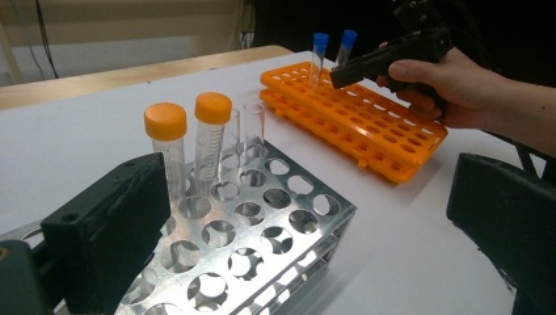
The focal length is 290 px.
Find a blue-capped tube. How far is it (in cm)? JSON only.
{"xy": [321, 37], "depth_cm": 32.7}
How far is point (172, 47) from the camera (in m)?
2.097
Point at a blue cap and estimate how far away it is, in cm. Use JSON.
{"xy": [350, 34], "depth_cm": 34.9}
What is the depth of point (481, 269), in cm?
26.6
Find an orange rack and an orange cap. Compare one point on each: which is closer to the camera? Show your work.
Orange rack: pixel (367, 125), depth ≈ 34.4 cm
Orange cap: pixel (164, 114), depth ≈ 14.4 cm
Depths: 14.4 < 34.4
Answer: orange cap
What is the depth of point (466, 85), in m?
0.314
